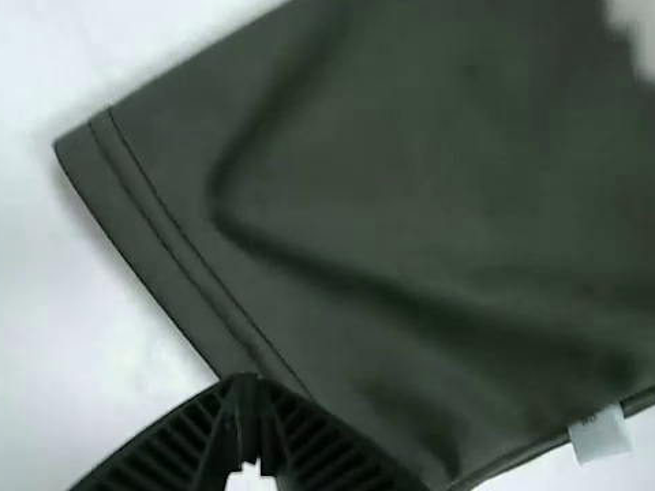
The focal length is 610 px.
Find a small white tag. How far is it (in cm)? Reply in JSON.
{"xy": [598, 435], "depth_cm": 20.2}
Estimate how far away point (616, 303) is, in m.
0.188
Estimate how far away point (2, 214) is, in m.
0.191
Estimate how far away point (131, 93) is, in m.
0.177
